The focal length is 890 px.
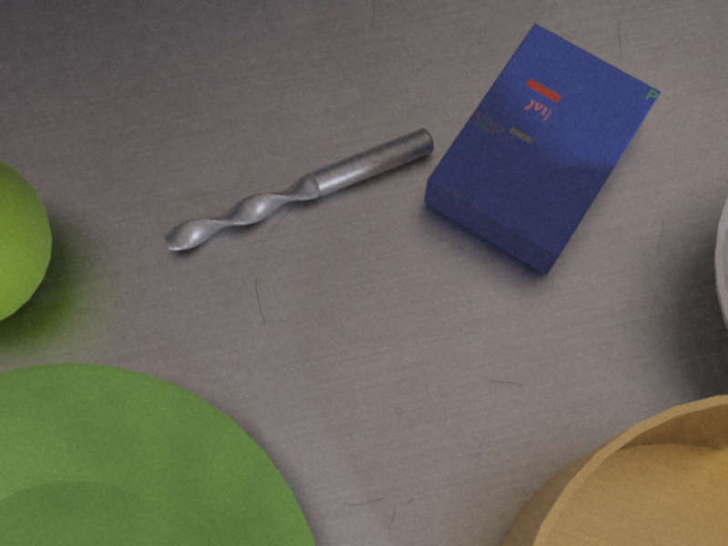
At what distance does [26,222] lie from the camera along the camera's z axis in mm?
354

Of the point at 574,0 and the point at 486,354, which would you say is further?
the point at 574,0

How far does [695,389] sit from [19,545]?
11.46 inches

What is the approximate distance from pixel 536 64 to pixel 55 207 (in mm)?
230

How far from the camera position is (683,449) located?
0.372m

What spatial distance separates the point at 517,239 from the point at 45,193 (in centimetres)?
21.8

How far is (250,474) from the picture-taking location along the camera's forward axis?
354 mm

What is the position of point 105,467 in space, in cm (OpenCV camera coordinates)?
(-10.7, 8.1, 36.7)

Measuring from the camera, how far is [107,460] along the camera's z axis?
0.367 m

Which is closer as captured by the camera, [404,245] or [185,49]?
[404,245]

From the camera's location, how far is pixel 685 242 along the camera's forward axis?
0.404 m

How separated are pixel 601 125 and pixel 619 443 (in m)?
0.164

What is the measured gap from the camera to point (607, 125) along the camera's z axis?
39.2 centimetres

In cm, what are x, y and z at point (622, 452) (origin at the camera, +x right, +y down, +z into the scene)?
(10.9, 7.5, 37.1)

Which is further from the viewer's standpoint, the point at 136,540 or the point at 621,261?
the point at 621,261

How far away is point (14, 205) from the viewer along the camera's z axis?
0.351 meters

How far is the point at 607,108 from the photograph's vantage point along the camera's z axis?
1.293ft
